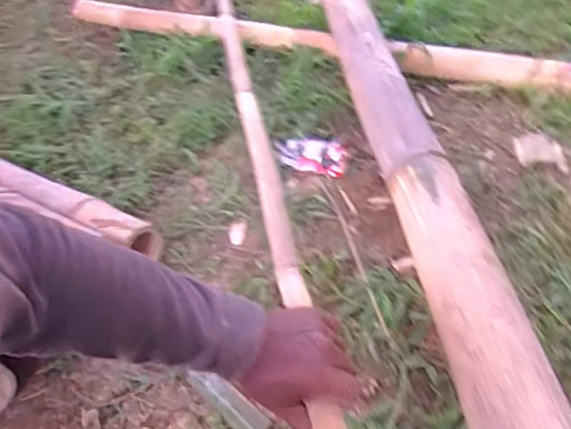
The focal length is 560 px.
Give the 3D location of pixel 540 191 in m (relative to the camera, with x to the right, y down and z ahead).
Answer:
(0.400, -0.035, 0.856)

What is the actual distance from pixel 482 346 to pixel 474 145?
0.56m

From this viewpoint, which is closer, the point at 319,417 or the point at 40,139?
the point at 319,417

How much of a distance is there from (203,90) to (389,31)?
0.43 metres

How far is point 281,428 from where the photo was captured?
67.4 centimetres

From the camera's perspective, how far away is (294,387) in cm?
48.3

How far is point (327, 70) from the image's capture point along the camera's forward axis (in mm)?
1223

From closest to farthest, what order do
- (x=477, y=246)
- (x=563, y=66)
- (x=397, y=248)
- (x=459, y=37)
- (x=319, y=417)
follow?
(x=319, y=417) → (x=477, y=246) → (x=397, y=248) → (x=563, y=66) → (x=459, y=37)

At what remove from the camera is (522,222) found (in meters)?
0.82

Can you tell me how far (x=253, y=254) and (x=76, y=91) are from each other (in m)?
0.84

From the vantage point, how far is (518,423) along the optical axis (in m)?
0.44

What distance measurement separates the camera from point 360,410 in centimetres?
66.5

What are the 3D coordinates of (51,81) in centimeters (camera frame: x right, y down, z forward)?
(-60.0, -34.1, 146.3)

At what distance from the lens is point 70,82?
1.44 m

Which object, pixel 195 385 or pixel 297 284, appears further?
pixel 195 385

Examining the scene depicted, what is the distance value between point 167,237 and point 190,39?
2.086 ft

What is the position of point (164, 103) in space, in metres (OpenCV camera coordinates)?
(-0.273, -0.251, 1.269)

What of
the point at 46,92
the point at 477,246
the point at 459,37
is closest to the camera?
the point at 477,246

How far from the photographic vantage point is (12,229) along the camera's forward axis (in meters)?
0.35

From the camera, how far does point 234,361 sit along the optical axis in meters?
0.49

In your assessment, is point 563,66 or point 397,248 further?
point 563,66

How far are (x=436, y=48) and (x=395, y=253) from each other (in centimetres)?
55.5

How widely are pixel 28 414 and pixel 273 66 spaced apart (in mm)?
901
